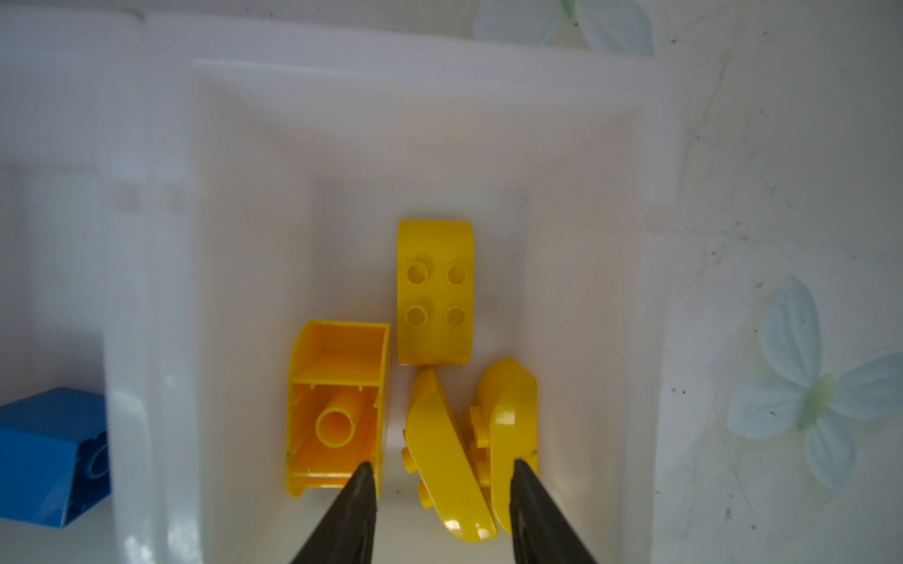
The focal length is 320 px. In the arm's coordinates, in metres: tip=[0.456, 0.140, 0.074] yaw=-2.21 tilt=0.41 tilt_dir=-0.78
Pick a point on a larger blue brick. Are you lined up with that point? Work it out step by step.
Larger blue brick: at (73, 429)
Where the gripper would land: (441, 423)
Gap right in the image: about -0.143 m
Gap up in the image: about -0.003 m
Image right, in the arm's axes = (cos(yaw), sin(yaw)) = (cos(-2.21), sin(-2.21)) = (-0.597, -0.803)
Image up, in the arm's axes = (-sin(yaw), cos(yaw)) = (0.803, -0.597)
Move = gap right * image right + gap up * image up = -0.143 * (-0.597, -0.803) + (-0.003) * (0.803, -0.597) = (0.083, 0.117) m
New position = tip + move = (0.456, 0.140) + (0.083, 0.117) = (0.539, 0.257) m
Distance to move = sqrt(0.083^2 + 0.117^2) = 0.143 m
Lined up (within 0.02 m)? 0.143 >= 0.02, so no
